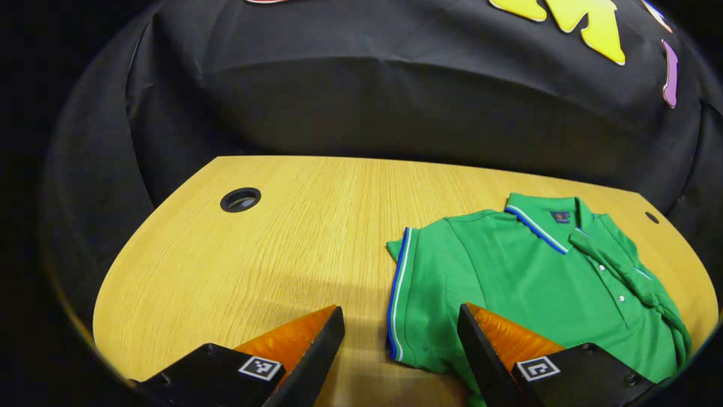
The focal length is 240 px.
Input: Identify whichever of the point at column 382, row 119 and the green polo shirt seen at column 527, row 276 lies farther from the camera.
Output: The point at column 382, row 119.
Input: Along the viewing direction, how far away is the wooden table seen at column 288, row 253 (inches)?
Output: 7.9 inches.
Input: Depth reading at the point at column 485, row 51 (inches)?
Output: 10.4 inches.
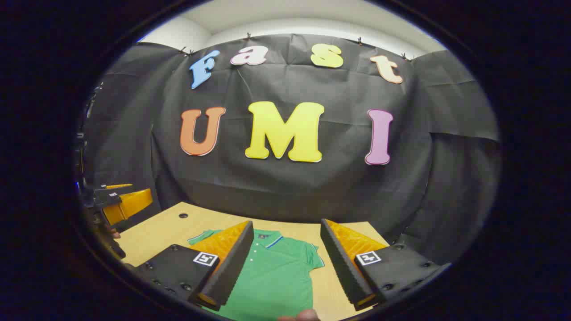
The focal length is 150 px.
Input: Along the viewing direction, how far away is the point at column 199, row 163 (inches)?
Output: 26.5 inches.
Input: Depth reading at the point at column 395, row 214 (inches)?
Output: 23.8 inches.
